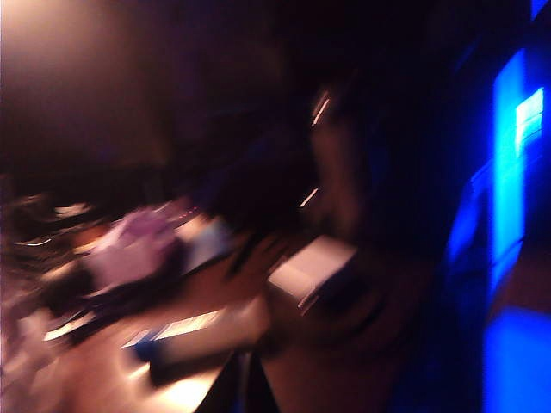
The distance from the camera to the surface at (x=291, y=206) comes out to 70 cm.
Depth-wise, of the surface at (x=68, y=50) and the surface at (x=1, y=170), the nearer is the surface at (x=68, y=50).
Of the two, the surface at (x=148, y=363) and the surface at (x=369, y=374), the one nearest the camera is the surface at (x=369, y=374).
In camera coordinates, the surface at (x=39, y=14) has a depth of 75 cm.
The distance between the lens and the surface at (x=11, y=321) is 40 cm.
